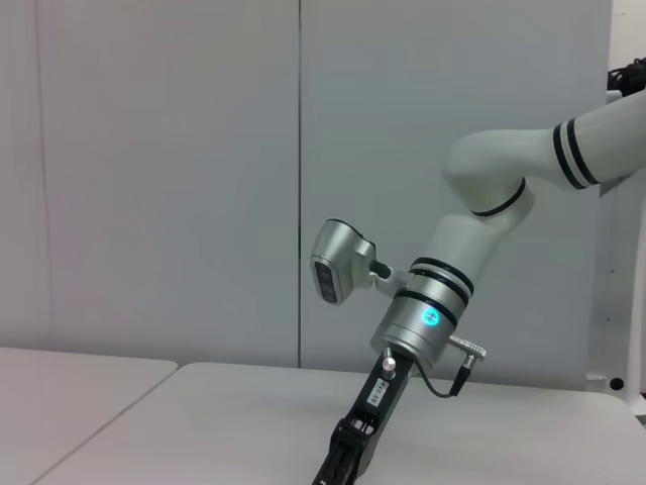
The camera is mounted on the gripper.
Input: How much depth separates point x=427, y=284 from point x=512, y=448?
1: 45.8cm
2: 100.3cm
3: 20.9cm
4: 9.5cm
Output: 4
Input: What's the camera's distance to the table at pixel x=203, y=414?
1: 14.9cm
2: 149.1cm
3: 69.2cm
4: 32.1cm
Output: 3
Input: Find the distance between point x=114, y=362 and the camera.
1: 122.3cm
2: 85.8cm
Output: 2
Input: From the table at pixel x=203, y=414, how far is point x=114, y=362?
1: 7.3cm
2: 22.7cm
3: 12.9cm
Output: 2
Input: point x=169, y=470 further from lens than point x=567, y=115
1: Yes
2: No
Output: 2
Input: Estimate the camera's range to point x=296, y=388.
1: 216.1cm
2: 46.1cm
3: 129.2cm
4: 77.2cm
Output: 4
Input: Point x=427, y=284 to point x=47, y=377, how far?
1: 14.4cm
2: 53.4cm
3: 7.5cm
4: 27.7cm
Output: 2
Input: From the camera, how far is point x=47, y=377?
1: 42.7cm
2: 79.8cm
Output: 2
